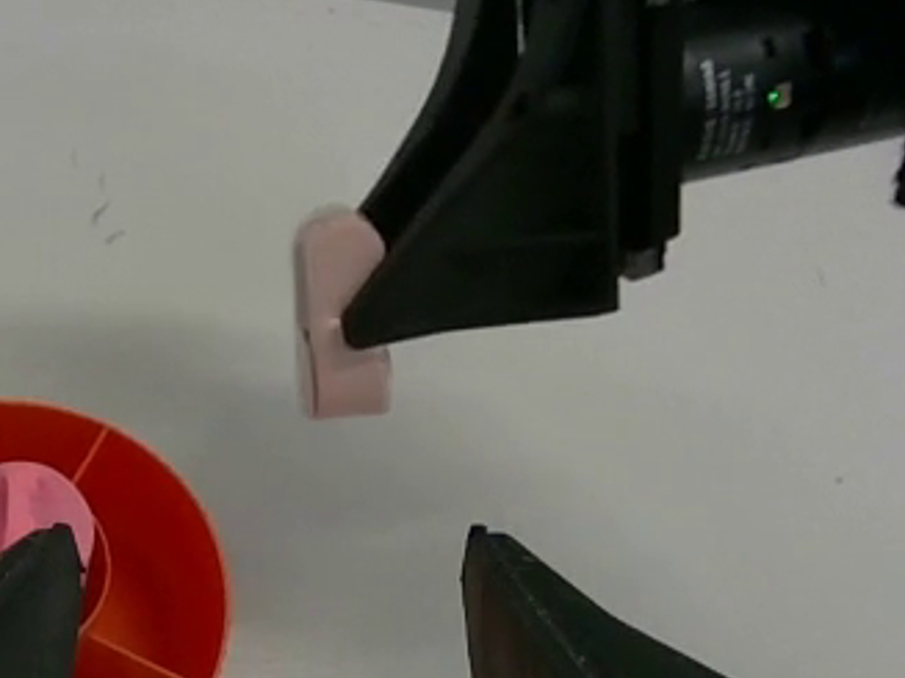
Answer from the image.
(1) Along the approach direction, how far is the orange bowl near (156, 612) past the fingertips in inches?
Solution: approx. 5.2 in
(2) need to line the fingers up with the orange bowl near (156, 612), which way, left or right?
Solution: left
